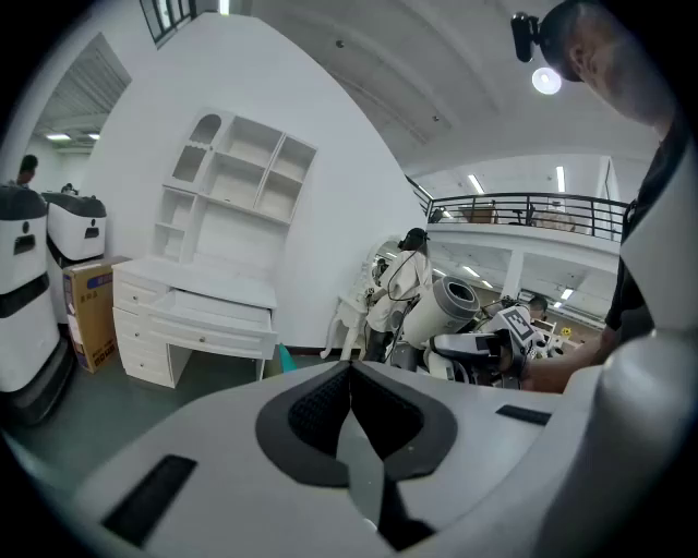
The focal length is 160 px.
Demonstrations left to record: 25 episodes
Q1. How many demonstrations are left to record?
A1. There are 25 episodes left to record.

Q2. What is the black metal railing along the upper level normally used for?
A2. Keeping people from falling

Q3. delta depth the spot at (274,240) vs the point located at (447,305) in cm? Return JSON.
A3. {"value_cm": 112}

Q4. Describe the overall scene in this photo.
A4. This is a wide fisheye view of a bright indoor space with white walls and an upper level behind a black railing. A white desk with shelves stands against the wall, with a cardboard box and white and black machines to its left. On the right, a person in dark clothing leans in close to the camera, with robotic equipment nearby.

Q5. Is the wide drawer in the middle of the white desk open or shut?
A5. The wide middle drawer is open.

